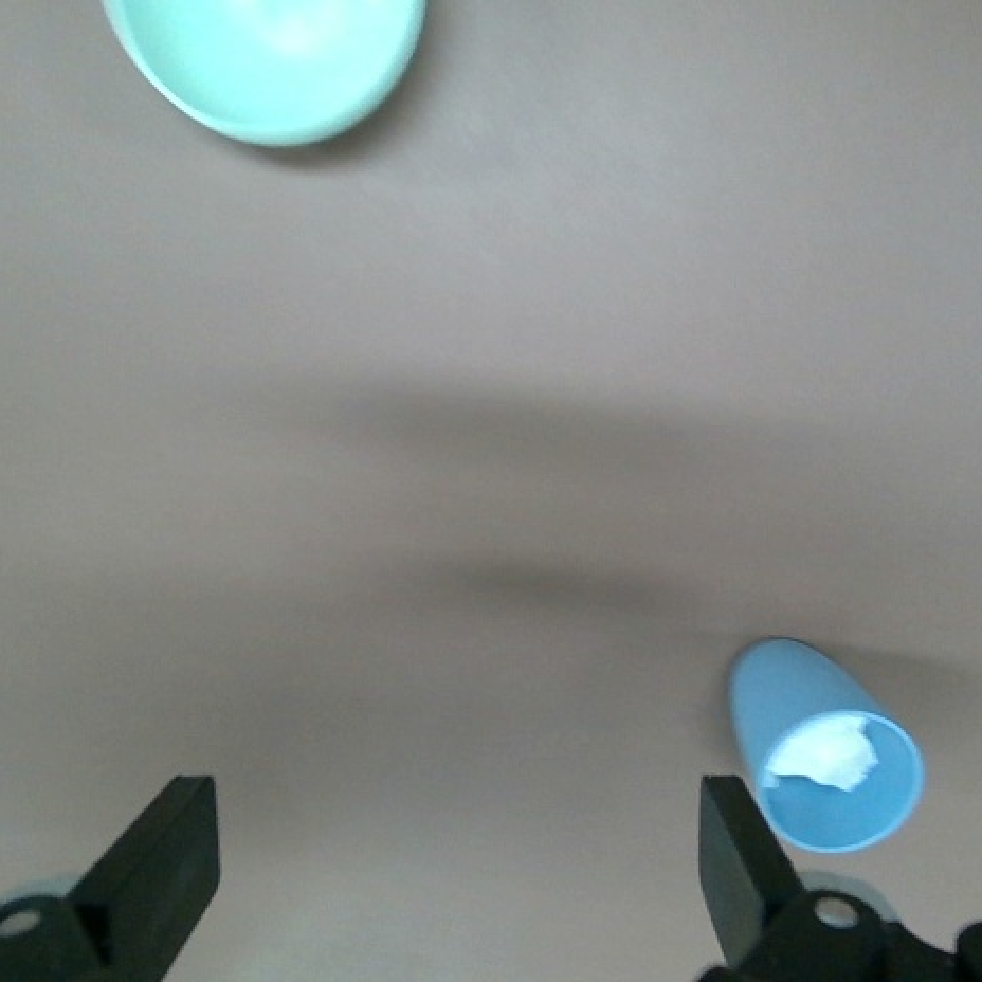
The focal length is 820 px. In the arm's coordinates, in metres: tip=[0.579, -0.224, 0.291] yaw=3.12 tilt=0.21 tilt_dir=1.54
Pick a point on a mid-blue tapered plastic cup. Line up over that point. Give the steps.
Mid-blue tapered plastic cup: at (790, 686)
Going straight down, the gripper lands at: (494, 437)
Gap right in the image ~ 0.152 m
Gap up in the image ~ -0.117 m
Image right, in the arm's axes = (cos(yaw), sin(yaw)) = (cos(3.12), sin(3.12)) = (-1.000, 0.022)
Image up, in the arm's axes = (-sin(yaw), cos(yaw)) = (-0.022, -1.000)
Move = gap right * image right + gap up * image up = 0.152 * (-1.000, 0.022) + (-0.117) * (-0.022, -1.000) = (-0.149, 0.120) m
New position = tip + move = (0.579, -0.224) + (-0.149, 0.120) = (0.430, -0.104) m
Length of the move = sqrt((-0.149)**2 + 0.120**2) = 0.191 m
Lined up before moving (within 0.02 m)? 0.191 >= 0.02, so no
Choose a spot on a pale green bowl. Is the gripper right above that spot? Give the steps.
Pale green bowl: at (278, 56)
Going straight down, the gripper lands at: (494, 437)
Gap right in the image ~ -0.100 m
Gap up in the image ~ 0.192 m
Image right, in the arm's axes = (cos(yaw), sin(yaw)) = (cos(3.12), sin(3.12)) = (-1.000, 0.022)
Image up, in the arm's axes = (-sin(yaw), cos(yaw)) = (-0.022, -1.000)
Move = gap right * image right + gap up * image up = -0.100 * (-1.000, 0.022) + 0.192 * (-0.022, -1.000) = (0.096, -0.194) m
New position = tip + move = (0.579, -0.224) + (0.096, -0.194) = (0.675, -0.418) m
Length of the move = sqrt(0.096**2 + (-0.194)**2) = 0.216 m
Lined up (within 0.02 m)? 0.216 >= 0.02, so no
